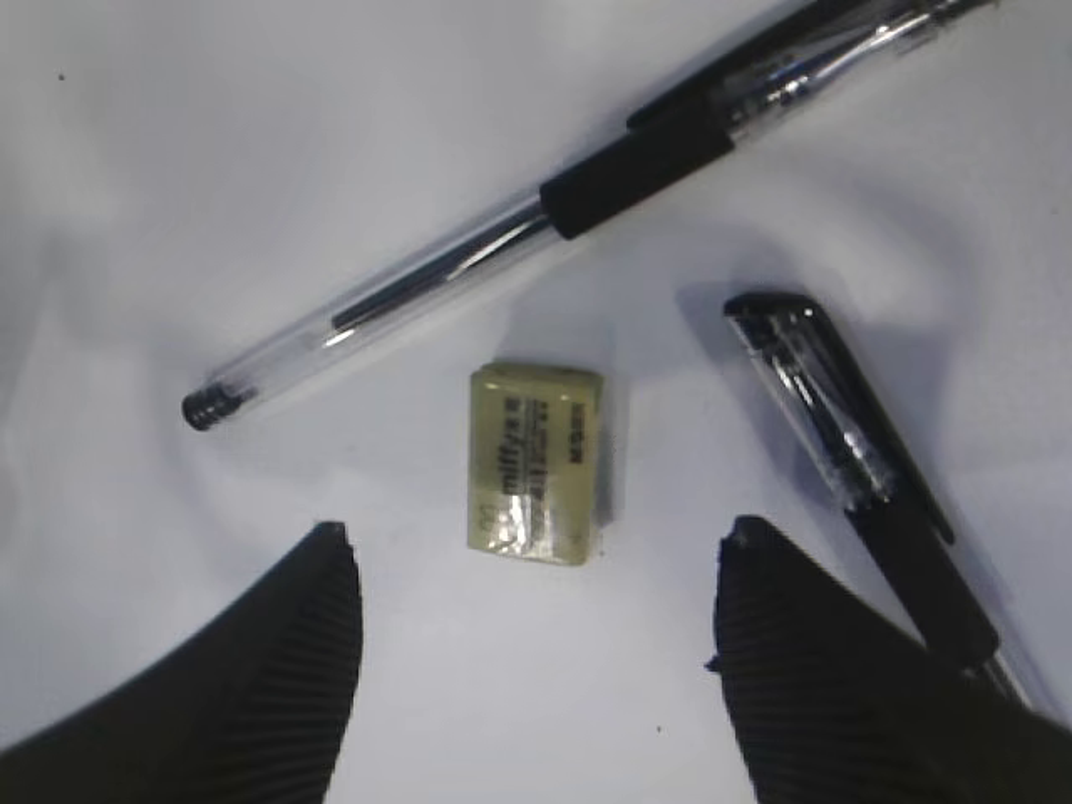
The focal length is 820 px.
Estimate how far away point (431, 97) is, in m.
0.140
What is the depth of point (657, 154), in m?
0.126
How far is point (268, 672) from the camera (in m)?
0.083
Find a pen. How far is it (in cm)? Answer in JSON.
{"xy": [801, 359], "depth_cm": 12.8}
